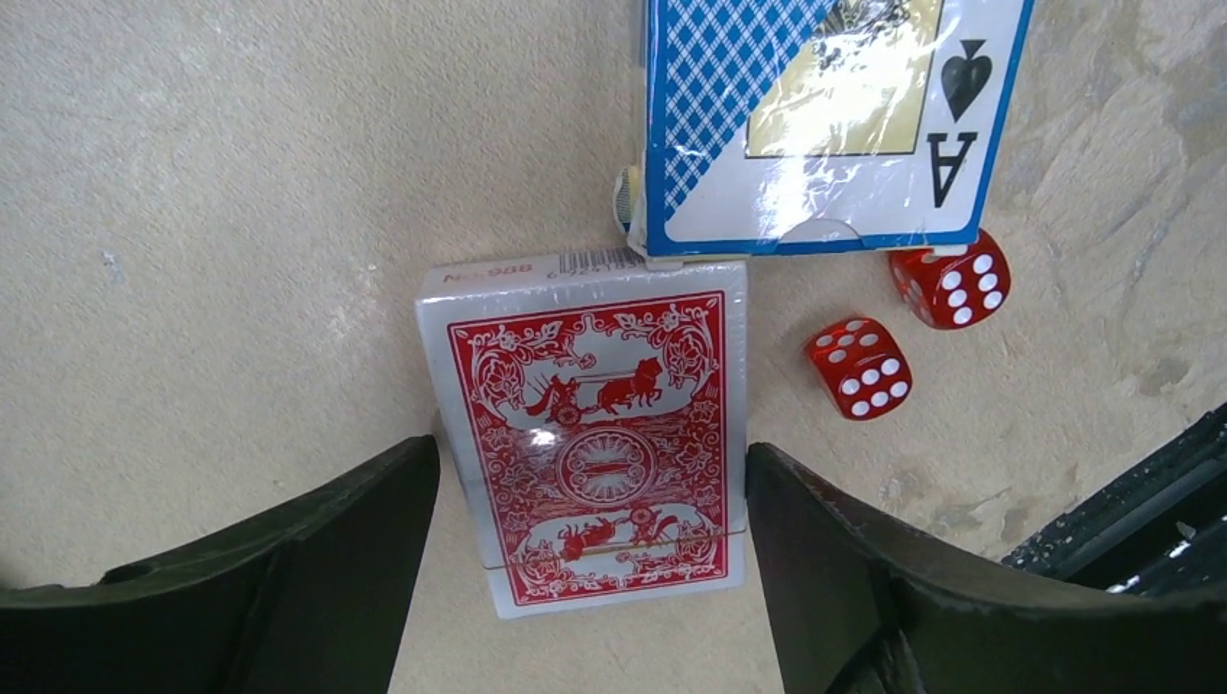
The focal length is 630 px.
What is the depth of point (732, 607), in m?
0.19
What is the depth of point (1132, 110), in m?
0.13
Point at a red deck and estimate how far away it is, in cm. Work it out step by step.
Location: (595, 434)
Endpoints: (451, 444), (744, 415)
Span in pixels = sqrt((744 - 451)**2 + (444 - 415)**2) = 294 px
Physical span ~ 6.4 cm
Distance = focal length * physical span / span in pixels = 630 * 6.4 / 294 = 13.7 cm
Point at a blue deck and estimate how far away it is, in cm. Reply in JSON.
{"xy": [811, 129], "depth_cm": 10.8}
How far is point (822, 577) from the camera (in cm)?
9.2
